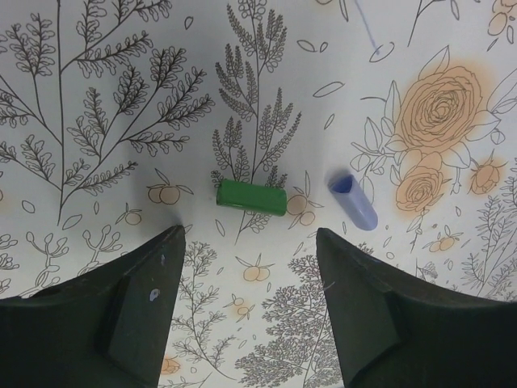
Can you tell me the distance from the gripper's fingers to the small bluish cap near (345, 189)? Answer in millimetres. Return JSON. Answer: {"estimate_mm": 51}
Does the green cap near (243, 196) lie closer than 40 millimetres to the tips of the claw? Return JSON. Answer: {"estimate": true}
